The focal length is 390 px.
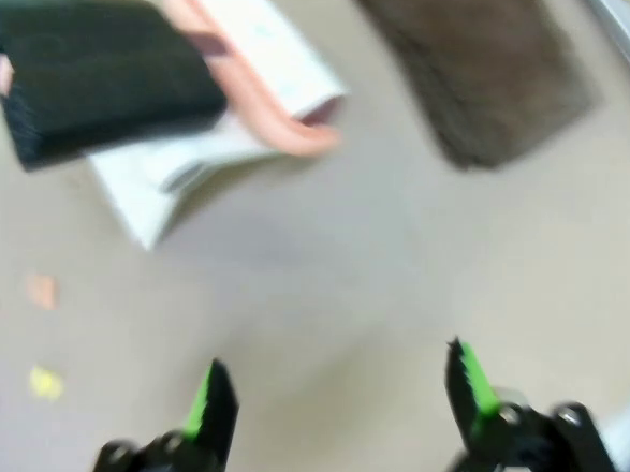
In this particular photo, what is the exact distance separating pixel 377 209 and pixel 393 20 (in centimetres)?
14.0

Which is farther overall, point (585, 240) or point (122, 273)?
point (585, 240)

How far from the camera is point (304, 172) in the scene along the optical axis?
24.7 cm

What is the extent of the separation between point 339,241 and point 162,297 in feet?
0.40

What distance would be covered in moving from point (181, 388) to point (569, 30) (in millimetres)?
437

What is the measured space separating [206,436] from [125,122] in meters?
0.10

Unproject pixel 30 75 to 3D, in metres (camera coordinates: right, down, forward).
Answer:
(-0.088, -0.051, 0.090)

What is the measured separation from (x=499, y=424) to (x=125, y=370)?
0.23 metres

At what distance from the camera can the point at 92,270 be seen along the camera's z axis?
0.770 ft

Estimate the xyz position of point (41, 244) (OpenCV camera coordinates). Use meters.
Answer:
(-0.199, 0.003, 0.234)

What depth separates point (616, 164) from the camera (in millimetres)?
263

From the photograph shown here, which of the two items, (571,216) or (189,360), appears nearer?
(189,360)

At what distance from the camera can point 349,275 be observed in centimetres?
24.5

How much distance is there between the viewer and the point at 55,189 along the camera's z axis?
0.24 m

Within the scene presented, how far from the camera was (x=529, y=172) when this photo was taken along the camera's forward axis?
0.842 ft

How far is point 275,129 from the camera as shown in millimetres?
181

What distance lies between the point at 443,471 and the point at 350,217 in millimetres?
202

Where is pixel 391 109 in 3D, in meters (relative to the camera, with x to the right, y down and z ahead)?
(0.052, -0.087, 0.253)

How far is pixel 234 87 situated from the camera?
180 mm

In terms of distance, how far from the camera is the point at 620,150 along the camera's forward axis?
26.4 centimetres
